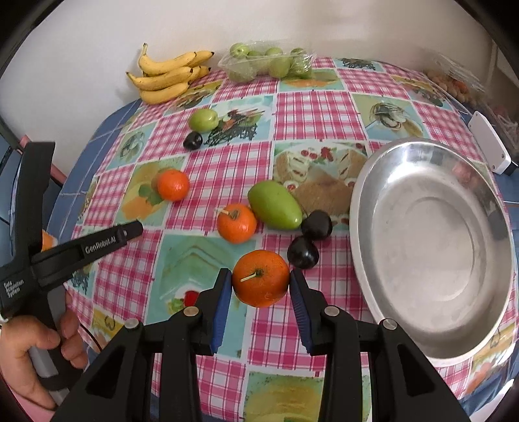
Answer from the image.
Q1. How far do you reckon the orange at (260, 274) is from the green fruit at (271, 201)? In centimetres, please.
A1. about 8 centimetres

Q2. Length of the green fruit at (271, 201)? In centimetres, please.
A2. about 5 centimetres

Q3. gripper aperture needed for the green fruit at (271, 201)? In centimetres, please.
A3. about 3 centimetres

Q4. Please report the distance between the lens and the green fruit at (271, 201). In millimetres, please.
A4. about 171 millimetres

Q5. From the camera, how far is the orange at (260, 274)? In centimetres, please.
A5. about 11 centimetres

